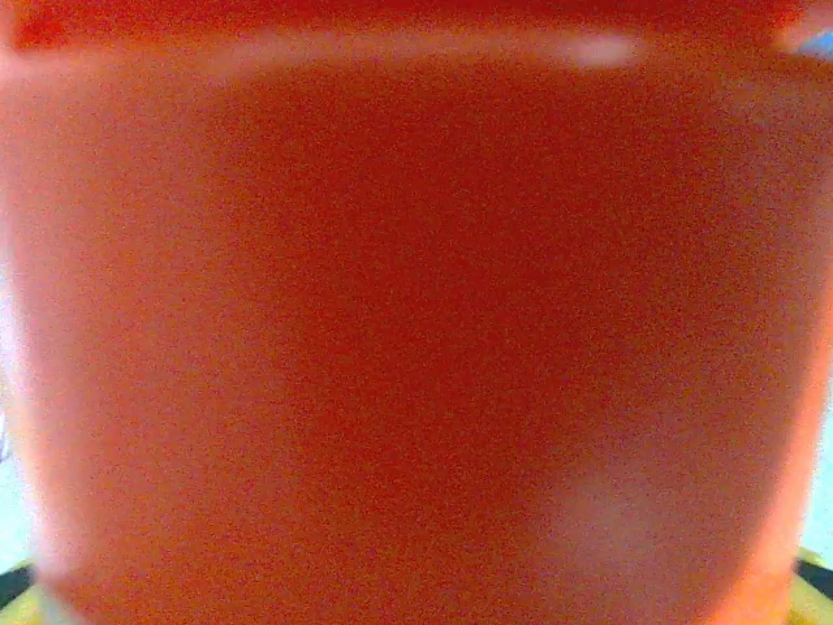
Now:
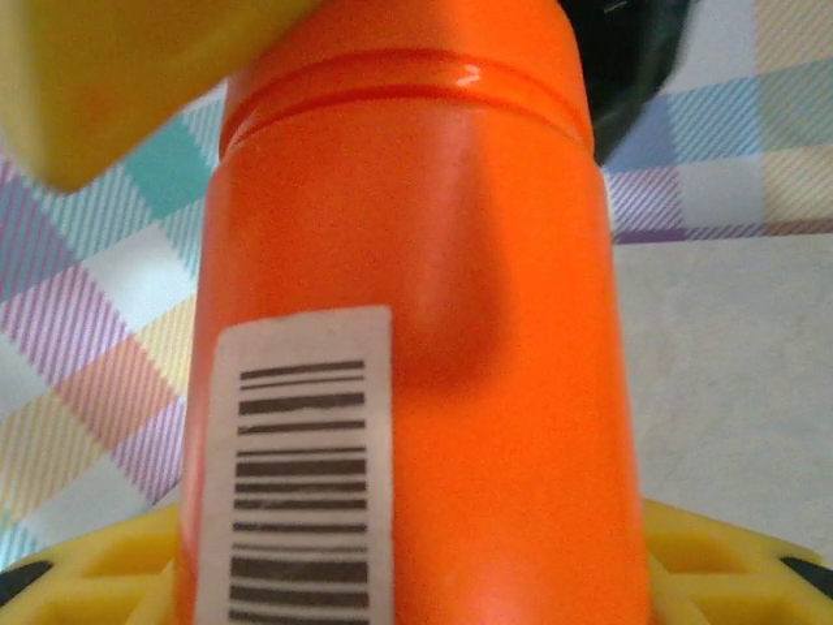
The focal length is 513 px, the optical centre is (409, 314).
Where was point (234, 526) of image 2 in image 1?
moved
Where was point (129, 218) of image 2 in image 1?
out of view
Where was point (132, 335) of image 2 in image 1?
out of view
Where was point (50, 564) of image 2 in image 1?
out of view
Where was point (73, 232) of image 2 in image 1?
out of view
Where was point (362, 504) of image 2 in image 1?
moved
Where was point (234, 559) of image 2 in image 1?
moved
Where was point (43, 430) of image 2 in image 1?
out of view
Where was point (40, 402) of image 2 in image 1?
out of view
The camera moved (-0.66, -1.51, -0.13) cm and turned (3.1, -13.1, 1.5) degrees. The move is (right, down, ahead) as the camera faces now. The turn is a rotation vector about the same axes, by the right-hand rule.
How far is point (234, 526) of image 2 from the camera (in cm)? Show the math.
Same point in image 1: it moved, so can't triangulate
Estimated depth ≈ 5.0 cm
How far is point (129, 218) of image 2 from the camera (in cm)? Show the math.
Same point in image 1: out of view, so can't triangulate
Estimated depth ≈ 53.1 cm
